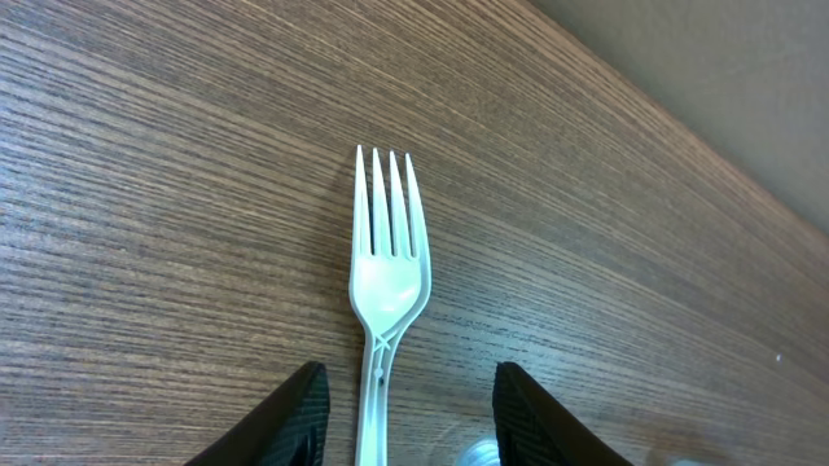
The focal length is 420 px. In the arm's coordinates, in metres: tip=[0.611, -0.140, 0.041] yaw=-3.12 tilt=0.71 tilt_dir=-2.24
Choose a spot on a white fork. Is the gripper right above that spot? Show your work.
White fork: at (390, 289)
Going straight down, the gripper lands at: (341, 345)
Gap right in the image ≈ 0.011 m
Gap up in the image ≈ 0.019 m
Image right, in the arm's axes = (cos(yaw), sin(yaw)) = (cos(-3.12), sin(-3.12)) = (-1.000, -0.022)
Image up, in the arm's axes = (-sin(yaw), cos(yaw)) = (0.022, -1.000)
Move = gap right × image right + gap up × image up = 0.011 × (-1.000, -0.022) + 0.019 × (0.022, -1.000) = (-0.011, -0.019) m
Target = tip + move = (0.611, -0.140) + (-0.011, -0.019) = (0.600, -0.159) m
Distance to move = √((-0.011)² + (-0.019)²) = 0.022 m
Lined up (within 0.02 m)? 0.022 ≥ 0.02, so no
